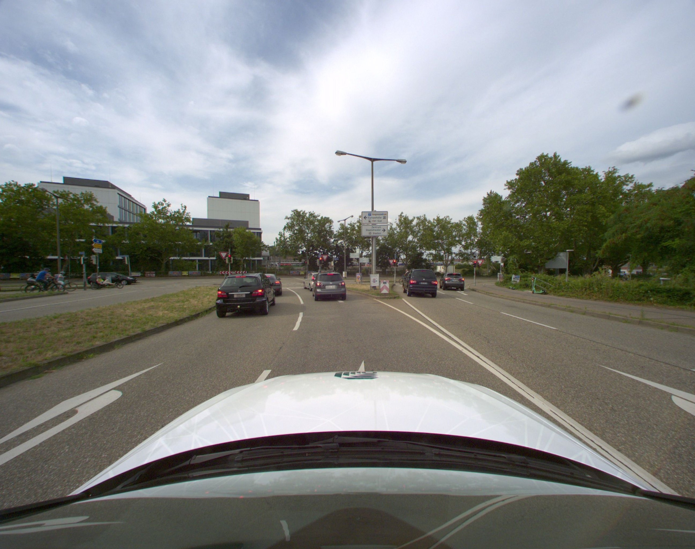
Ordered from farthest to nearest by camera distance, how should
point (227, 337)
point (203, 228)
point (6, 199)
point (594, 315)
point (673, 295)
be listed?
point (203, 228), point (6, 199), point (673, 295), point (594, 315), point (227, 337)

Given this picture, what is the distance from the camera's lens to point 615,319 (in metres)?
8.93

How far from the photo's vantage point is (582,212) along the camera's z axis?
38375 mm

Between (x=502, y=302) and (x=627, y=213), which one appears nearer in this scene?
(x=627, y=213)

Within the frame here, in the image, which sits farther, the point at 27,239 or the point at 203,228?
the point at 203,228

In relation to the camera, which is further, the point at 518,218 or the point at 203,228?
the point at 203,228

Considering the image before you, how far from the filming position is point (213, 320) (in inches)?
363

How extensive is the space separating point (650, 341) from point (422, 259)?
5813 cm

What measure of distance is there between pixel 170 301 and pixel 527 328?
14309 millimetres

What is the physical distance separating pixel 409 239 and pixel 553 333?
200 feet

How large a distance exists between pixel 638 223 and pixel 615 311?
354 centimetres

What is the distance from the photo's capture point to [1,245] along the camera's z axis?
34.4 metres

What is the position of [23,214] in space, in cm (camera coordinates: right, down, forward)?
(-4208, -738, 3328)

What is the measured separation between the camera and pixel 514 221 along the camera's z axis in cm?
4233

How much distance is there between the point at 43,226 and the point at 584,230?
76881 millimetres

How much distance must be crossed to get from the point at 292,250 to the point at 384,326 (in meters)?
48.7

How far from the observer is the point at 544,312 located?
34.2 feet

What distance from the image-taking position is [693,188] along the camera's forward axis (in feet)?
27.3

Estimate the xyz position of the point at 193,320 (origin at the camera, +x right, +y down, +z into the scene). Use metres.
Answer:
(-5.66, 1.68, 9.29)

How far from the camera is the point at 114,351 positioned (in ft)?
18.4

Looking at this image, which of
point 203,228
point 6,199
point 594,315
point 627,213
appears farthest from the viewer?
point 203,228

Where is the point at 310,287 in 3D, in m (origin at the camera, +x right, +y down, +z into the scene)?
(-3.40, 1.14, 21.00)

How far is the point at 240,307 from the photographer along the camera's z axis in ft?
29.9
